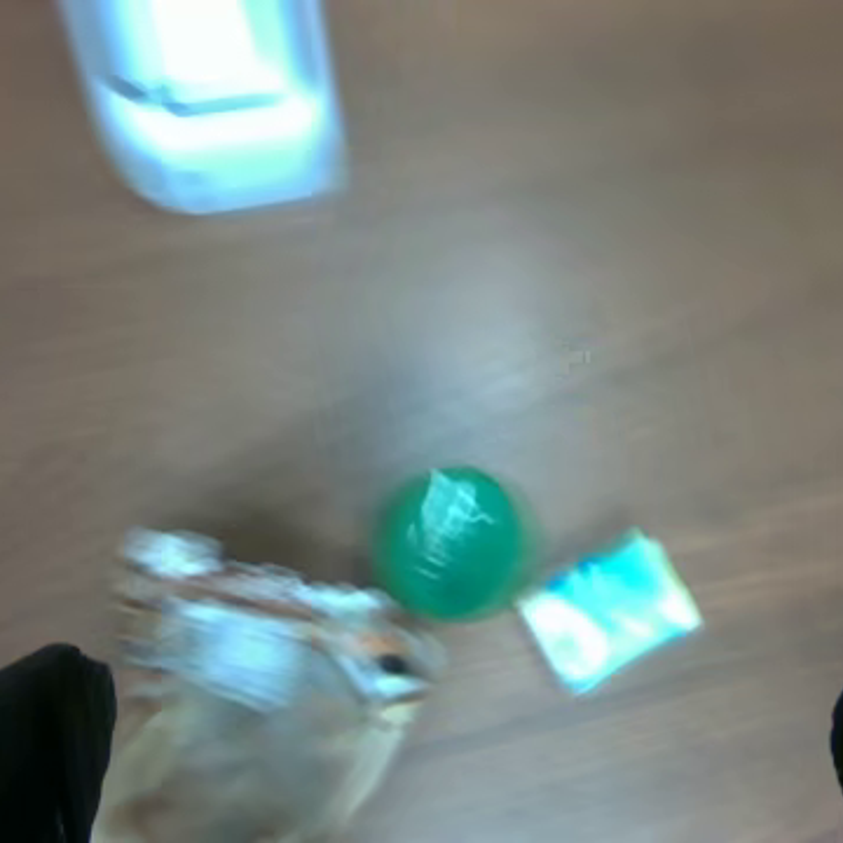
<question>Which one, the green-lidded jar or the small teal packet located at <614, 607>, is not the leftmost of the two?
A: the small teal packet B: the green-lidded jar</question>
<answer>A</answer>
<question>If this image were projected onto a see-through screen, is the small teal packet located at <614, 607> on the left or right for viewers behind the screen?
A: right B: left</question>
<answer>B</answer>
